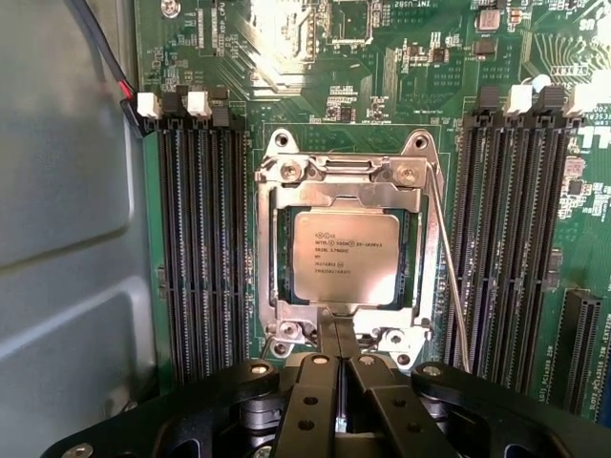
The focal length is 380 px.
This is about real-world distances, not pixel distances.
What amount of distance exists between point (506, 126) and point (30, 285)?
167mm

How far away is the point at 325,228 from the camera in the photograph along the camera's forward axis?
0.505 ft

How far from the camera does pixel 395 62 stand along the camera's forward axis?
14.6cm

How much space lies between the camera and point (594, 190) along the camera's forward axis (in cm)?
14.5

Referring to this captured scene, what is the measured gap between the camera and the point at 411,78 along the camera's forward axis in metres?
0.146

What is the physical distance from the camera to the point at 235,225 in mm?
164

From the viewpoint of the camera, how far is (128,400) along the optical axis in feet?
0.572

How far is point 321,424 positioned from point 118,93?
0.146 meters

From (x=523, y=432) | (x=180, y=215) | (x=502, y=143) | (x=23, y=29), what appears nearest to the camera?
(x=523, y=432)

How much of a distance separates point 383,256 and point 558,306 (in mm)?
77

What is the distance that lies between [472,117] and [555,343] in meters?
0.103

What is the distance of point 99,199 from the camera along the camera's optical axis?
14.5 cm

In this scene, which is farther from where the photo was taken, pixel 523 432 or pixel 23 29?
pixel 23 29

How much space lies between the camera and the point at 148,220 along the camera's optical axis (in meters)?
0.170

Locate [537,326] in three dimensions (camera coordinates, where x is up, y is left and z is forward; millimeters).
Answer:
(-39, -97, 155)

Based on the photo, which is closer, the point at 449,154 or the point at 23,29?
the point at 23,29

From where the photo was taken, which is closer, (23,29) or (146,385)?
(23,29)

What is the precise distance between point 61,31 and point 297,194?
97mm

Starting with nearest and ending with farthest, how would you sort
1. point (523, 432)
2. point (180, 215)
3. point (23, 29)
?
point (523, 432), point (23, 29), point (180, 215)

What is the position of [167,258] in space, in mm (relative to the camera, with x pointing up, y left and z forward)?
(-11, 62, 170)

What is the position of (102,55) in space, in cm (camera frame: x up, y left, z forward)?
(6.8, 7.7, 14.1)

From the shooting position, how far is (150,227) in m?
0.171

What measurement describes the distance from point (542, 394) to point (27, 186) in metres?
0.213
